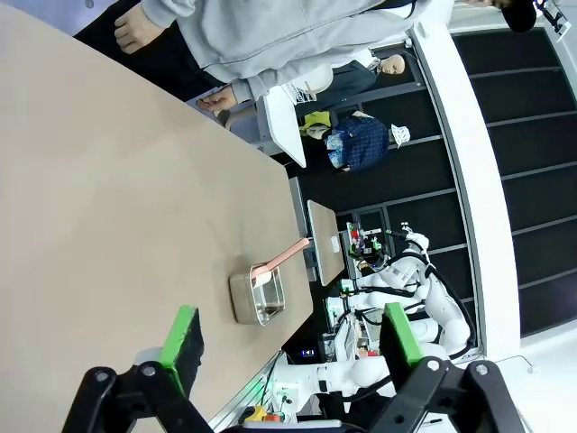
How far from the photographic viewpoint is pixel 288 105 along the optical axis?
1704 mm

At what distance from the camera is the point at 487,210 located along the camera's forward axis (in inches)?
130.97

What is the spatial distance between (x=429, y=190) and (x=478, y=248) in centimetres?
95.9

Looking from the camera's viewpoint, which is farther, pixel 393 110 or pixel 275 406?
pixel 393 110

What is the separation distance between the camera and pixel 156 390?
8.8 cm

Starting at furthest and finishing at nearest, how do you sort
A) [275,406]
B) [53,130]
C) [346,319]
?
[346,319], [275,406], [53,130]

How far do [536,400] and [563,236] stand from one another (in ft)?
6.33

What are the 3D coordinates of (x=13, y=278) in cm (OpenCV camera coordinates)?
(-26.0, 5.4, 23.1)

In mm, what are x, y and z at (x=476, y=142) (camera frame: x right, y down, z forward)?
(2224, -933, 3346)

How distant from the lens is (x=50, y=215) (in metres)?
0.29

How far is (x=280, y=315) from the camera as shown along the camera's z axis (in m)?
0.91

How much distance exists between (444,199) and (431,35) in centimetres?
214.6

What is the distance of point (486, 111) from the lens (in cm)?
326.2

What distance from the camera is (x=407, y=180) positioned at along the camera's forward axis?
13.078 ft

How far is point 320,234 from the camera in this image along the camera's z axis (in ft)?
7.42

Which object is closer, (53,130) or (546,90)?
(53,130)

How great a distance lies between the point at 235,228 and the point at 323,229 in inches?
66.40

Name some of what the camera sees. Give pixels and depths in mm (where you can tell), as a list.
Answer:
- pan (256, 299)
- table (90, 180): 358 mm
